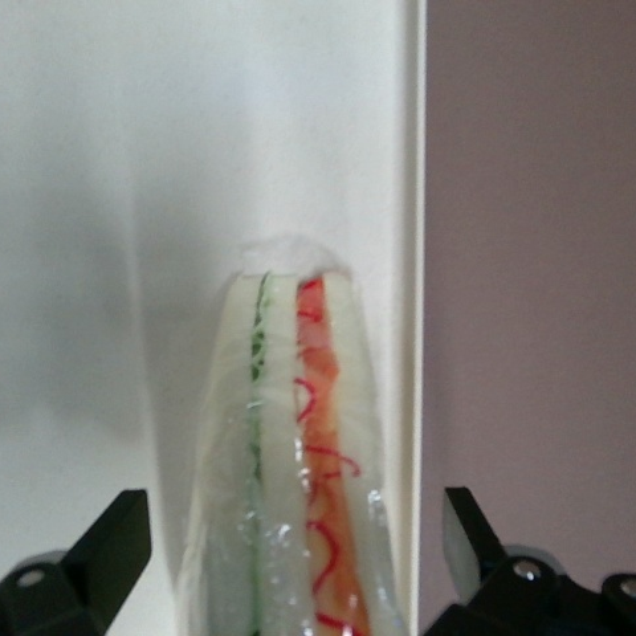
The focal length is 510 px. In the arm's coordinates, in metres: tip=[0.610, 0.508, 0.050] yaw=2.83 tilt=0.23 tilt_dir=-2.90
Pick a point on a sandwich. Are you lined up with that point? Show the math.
Sandwich: at (294, 464)
Where the gripper would land: (301, 494)
Offset right in the picture: about -0.004 m
Offset up in the picture: about 0.015 m
Picture right, in the arm's axes = (cos(yaw), sin(yaw)) = (cos(2.83), sin(2.83)) = (-0.952, 0.307)
Picture up, in the arm's axes = (-sin(yaw), cos(yaw)) = (-0.307, -0.952)
Move = offset right * picture right + offset up * picture up = -0.004 * (-0.952, 0.307) + 0.015 * (-0.307, -0.952) = (-0.001, -0.016) m
Target = tip + move = (0.610, 0.508) + (-0.001, -0.016) = (0.609, 0.492) m
Length of the move = sqrt((-0.001)^2 + (-0.016)^2) = 0.016 m
Lined up (within 0.02 m)? 0.016 < 0.02, so yes
